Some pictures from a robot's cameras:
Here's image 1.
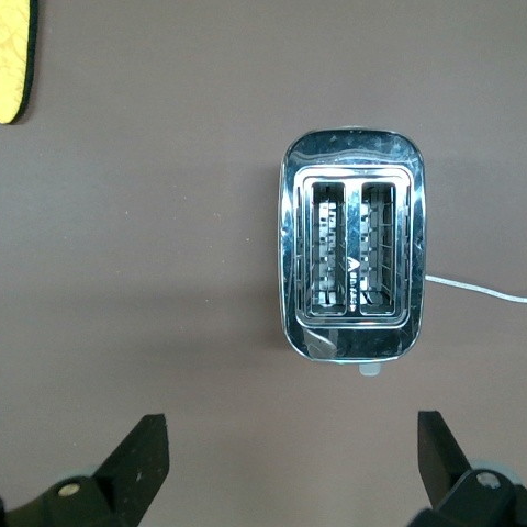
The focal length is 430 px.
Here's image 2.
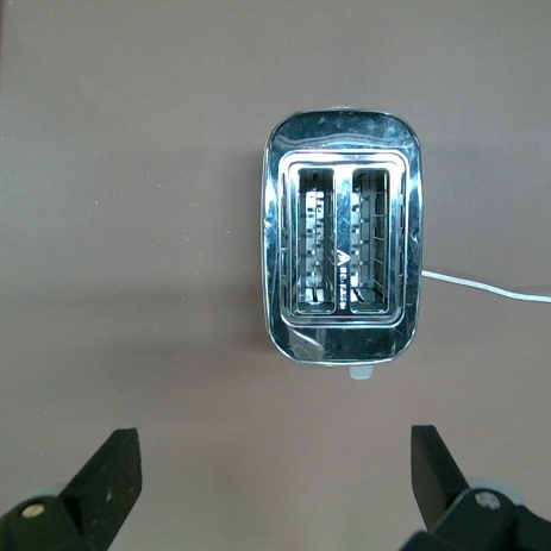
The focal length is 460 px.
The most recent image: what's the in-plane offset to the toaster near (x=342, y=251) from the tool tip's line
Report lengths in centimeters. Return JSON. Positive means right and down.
{"right_cm": 4.8, "down_cm": -4.2}
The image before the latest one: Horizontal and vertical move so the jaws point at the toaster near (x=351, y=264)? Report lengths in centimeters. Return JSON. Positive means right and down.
{"right_cm": 4.6, "down_cm": -2.8}
